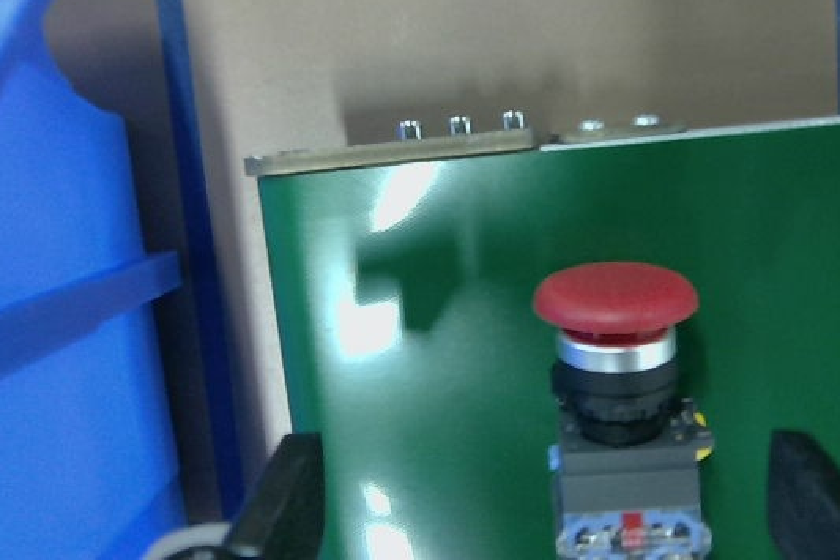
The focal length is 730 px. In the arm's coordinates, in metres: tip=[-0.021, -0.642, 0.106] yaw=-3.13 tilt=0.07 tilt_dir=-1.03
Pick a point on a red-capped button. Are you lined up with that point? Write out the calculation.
Red-capped button: pixel (629, 300)
Where the gripper would land: (548, 386)
Offset right in the picture ≈ 0.021 m
Offset up in the picture ≈ 0.026 m
Picture right, in the arm's axes = (cos(yaw), sin(yaw)) = (cos(-3.13), sin(-3.13)) = (-1.000, -0.012)
Picture up, in the arm's axes = (-sin(yaw), cos(yaw)) = (0.012, -1.000)
Move = offset right × picture right + offset up × picture up = 0.021 × (-1.000, -0.012) + 0.026 × (0.012, -1.000) = (-0.021, -0.026) m
Target = tip + move = (-0.021, -0.642) + (-0.021, -0.026) = (-0.042, -0.668) m
Distance to move = √((-0.021)² + (-0.026)²) = 0.033 m
Lined up (within 0.02 m)? 0.033 ≥ 0.02, so no
